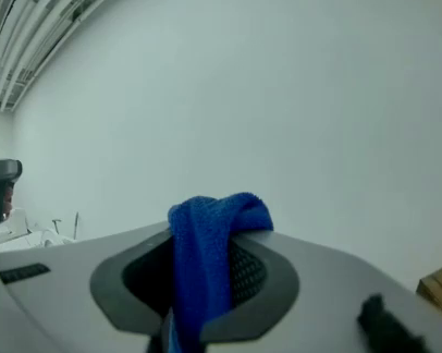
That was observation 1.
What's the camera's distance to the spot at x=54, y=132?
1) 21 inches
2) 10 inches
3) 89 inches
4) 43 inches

4

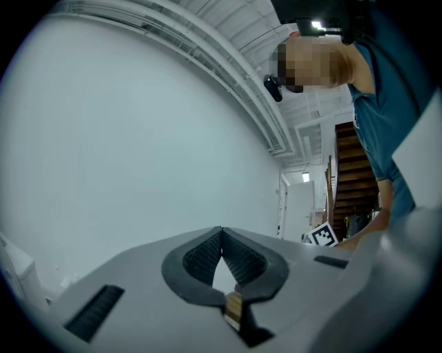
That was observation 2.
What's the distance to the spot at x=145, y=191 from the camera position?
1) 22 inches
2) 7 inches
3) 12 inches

1

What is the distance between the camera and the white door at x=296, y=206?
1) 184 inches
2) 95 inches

2

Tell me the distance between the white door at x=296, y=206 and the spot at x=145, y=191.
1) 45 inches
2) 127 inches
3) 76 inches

2

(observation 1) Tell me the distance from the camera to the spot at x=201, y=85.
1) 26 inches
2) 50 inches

1

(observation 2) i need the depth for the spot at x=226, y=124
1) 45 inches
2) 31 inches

1

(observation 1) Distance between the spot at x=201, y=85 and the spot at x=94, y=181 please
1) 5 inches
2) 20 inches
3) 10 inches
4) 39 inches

4

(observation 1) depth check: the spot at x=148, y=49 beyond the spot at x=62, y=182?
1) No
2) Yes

1

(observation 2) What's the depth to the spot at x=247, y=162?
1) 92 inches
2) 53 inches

2

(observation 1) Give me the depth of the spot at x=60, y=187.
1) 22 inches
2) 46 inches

2

